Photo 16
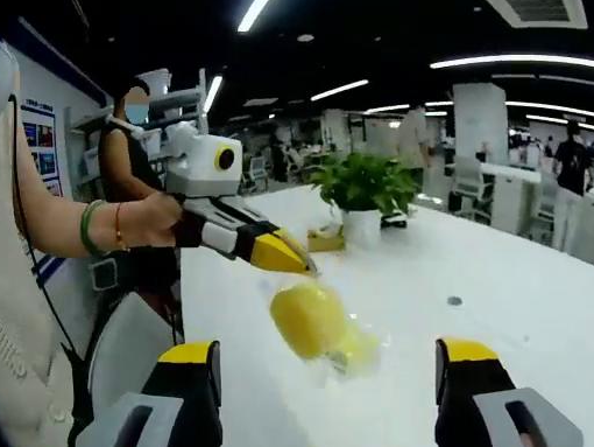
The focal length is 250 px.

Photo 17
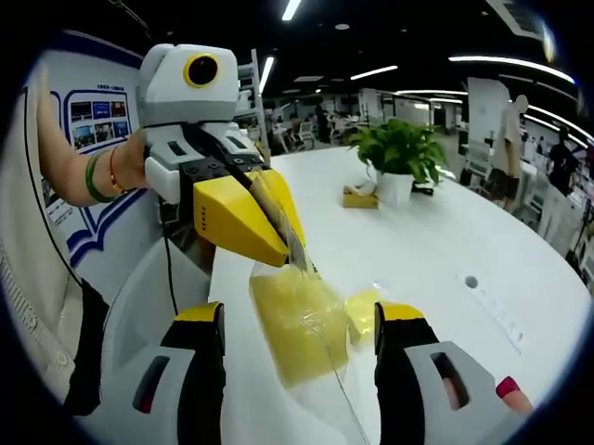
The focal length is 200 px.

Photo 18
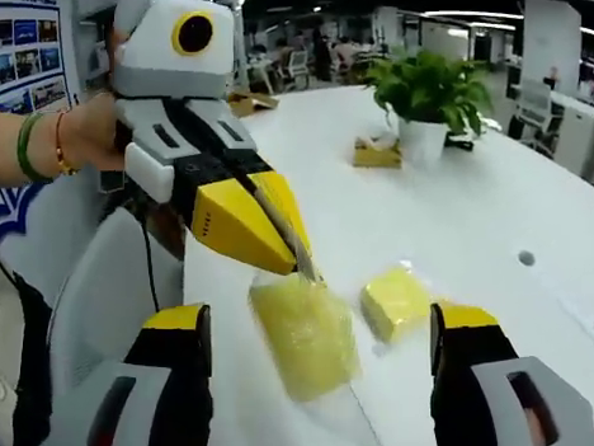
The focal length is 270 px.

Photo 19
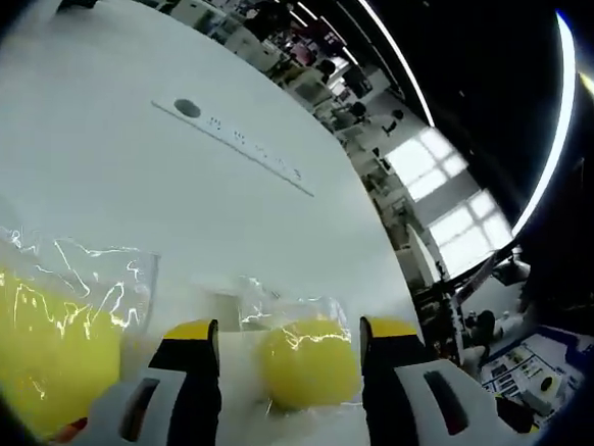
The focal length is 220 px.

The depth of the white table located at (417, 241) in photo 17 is 49.0 cm.
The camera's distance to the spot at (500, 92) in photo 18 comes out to 355.3 cm.
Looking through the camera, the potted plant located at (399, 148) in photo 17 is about 55.6 cm away.
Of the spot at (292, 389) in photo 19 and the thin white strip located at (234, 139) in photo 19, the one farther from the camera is the thin white strip located at (234, 139) in photo 19.
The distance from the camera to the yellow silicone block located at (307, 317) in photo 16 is 20.7 cm.
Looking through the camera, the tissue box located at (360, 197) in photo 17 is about 67.5 cm away.
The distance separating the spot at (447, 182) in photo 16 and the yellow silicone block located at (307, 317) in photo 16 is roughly 534.1 cm.
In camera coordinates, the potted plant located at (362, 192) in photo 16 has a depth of 77.5 cm.
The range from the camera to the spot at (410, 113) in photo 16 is 484.2 cm.
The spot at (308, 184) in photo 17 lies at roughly 97.9 cm from the camera.
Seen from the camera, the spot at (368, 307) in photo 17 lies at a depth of 30.3 cm.
